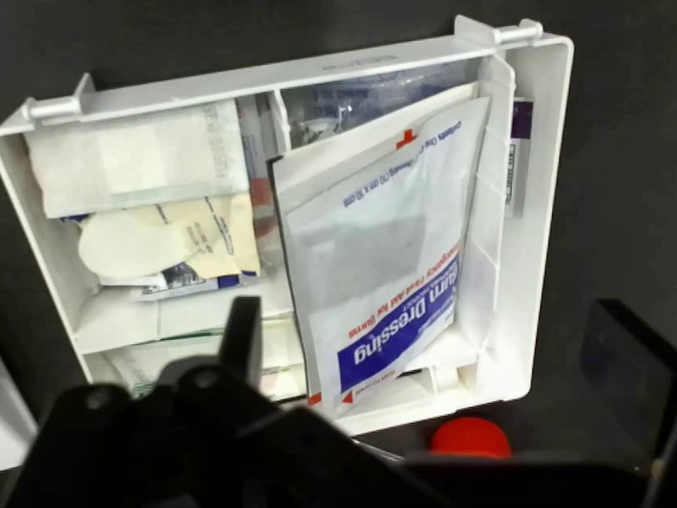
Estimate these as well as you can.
Camera-wise, point (544, 39) or the red cap @ (471, 437), which is closer?
Point (544, 39) is in front.
Do you think point (219, 389) or the white packet @ (372, 230) is closer to the camera?
It's point (219, 389).
How far from the camera would you say point (328, 363) is? Report lengths in mm.
It's about 271 millimeters away.
